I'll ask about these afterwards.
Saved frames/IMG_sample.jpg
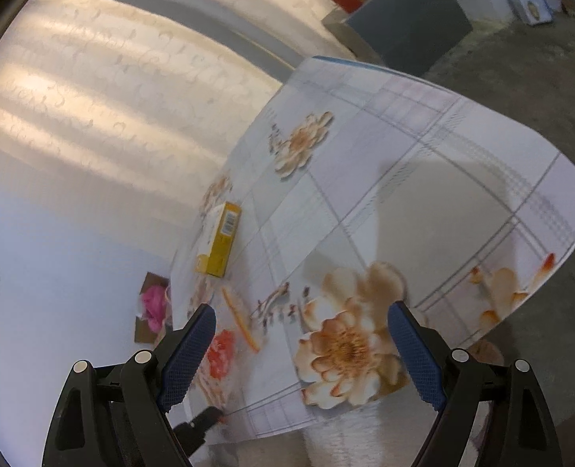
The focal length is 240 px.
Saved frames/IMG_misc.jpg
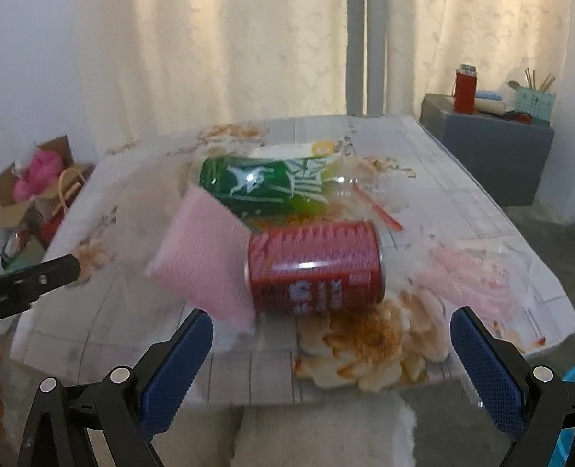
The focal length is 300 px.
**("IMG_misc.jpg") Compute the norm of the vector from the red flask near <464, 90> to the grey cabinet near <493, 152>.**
The distance from the red flask near <464, 90> to the grey cabinet near <493, 152> is 0.269 meters.

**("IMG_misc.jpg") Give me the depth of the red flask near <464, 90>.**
The red flask near <464, 90> has a depth from the camera of 0.827 meters.

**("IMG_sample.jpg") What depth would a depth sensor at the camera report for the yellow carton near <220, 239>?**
By my estimate, the yellow carton near <220, 239> is 0.361 meters from the camera.

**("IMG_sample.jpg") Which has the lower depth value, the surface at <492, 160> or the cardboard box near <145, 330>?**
When the surface at <492, 160> and the cardboard box near <145, 330> are compared by distance to the camera, the closer is the surface at <492, 160>.

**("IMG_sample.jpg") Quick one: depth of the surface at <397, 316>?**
Relative to the camera, the surface at <397, 316> sits at a depth of 0.092 meters.

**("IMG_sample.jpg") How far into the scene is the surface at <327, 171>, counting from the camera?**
Along the camera's viewing axis, the surface at <327, 171> is 0.244 meters out.

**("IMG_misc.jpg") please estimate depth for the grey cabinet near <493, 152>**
The distance from the camera to the grey cabinet near <493, 152> comes out to 0.894 meters.

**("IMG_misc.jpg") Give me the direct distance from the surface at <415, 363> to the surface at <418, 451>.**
A straight line from the surface at <415, 363> to the surface at <418, 451> would be 0.478 meters long.

